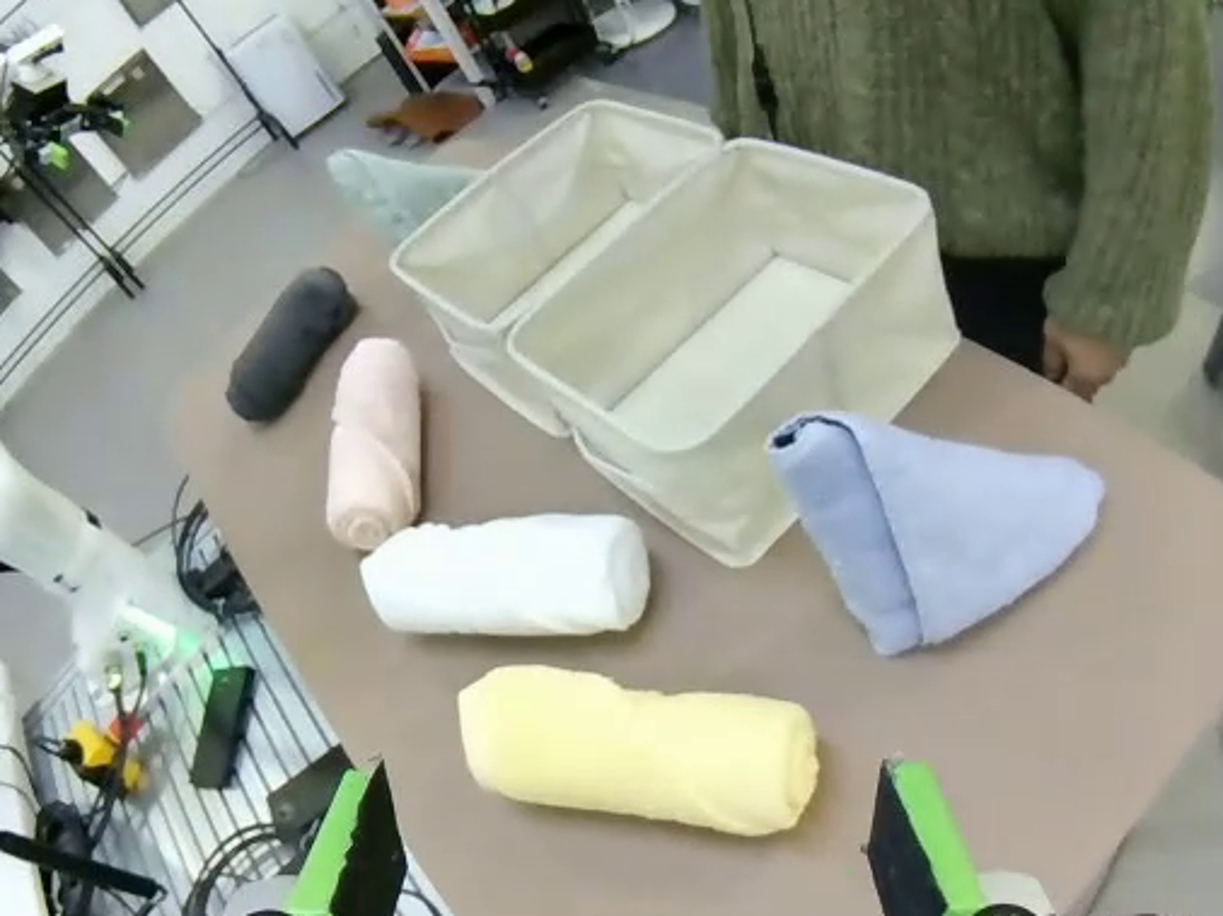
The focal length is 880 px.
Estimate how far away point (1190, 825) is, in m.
1.157
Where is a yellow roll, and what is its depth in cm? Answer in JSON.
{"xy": [636, 748], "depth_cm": 51.7}
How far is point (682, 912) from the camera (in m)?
0.525
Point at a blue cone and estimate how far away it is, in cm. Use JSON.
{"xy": [941, 530], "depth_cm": 48.4}
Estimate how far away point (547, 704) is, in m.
0.551
